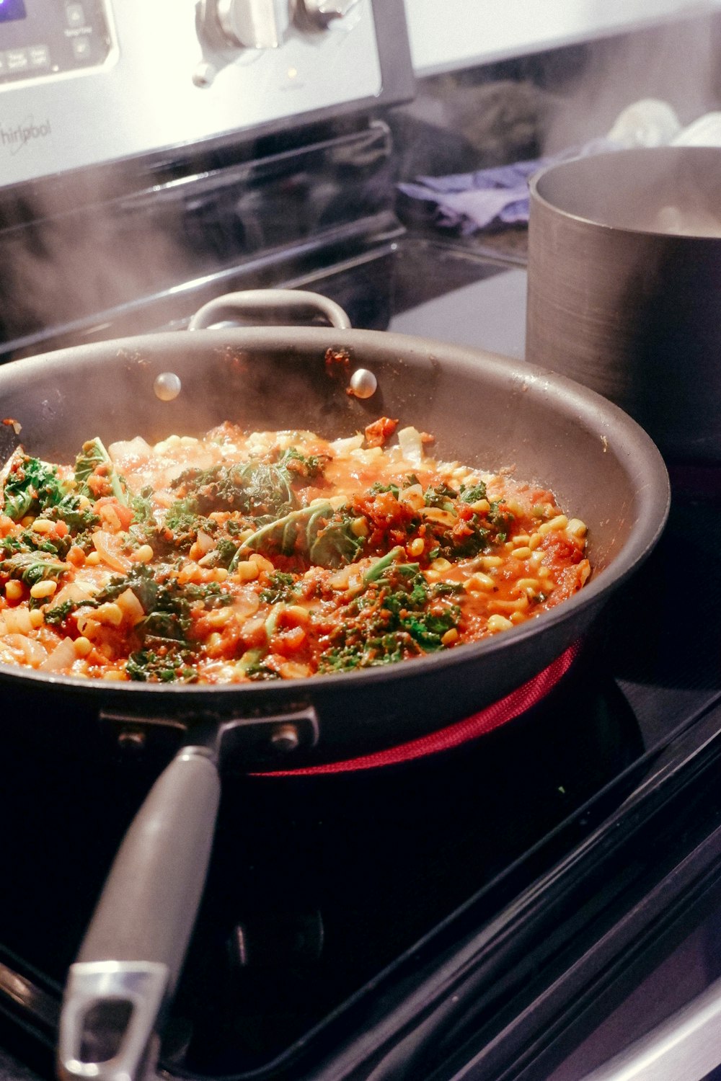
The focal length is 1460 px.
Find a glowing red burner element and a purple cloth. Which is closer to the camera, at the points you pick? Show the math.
Glowing red burner element: at (453, 731), depth ~ 59.8 cm
Purple cloth: at (489, 192), depth ~ 108.8 cm
Depths: 59.8 < 108.8
Answer: glowing red burner element
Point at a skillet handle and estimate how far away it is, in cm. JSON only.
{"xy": [268, 308], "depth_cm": 81.7}
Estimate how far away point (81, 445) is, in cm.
80.3
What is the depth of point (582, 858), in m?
0.56
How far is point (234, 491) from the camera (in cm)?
74.7
